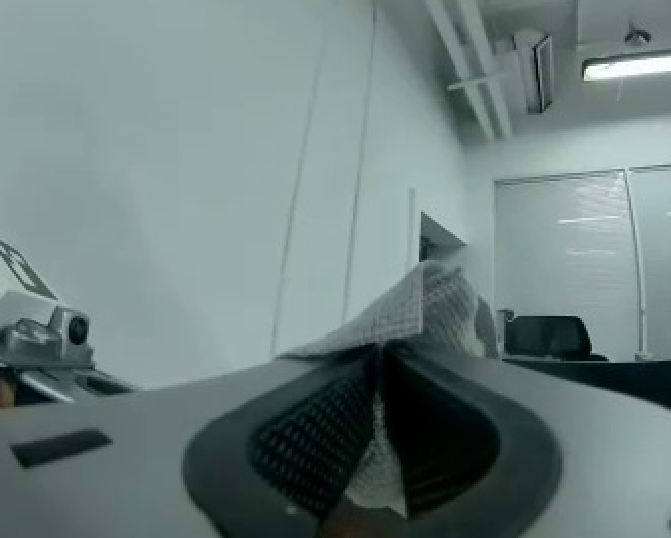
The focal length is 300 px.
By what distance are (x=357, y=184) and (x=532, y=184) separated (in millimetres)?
2012

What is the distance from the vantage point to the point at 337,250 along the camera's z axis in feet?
3.621

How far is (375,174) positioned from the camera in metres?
1.295

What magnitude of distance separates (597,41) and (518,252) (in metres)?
2.144

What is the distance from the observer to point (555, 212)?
2159 millimetres

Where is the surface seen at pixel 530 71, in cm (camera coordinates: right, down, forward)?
(153.6, -150.4, 176.2)

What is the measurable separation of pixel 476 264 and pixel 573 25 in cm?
238.0

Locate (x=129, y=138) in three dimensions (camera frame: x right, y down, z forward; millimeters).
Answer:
(-429, -242, 536)

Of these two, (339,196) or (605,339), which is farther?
(605,339)

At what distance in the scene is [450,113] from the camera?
230.7 centimetres

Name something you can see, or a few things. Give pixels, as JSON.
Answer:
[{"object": "cloth", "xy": [414, 313]}]

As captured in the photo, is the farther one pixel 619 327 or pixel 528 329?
pixel 619 327

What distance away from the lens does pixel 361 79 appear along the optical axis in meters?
1.174

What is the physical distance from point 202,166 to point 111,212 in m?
0.232

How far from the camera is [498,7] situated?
163.7 centimetres

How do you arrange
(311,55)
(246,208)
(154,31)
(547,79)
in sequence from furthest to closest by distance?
(547,79) → (311,55) → (246,208) → (154,31)

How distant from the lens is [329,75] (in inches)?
39.51

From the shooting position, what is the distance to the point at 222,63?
2.195 feet
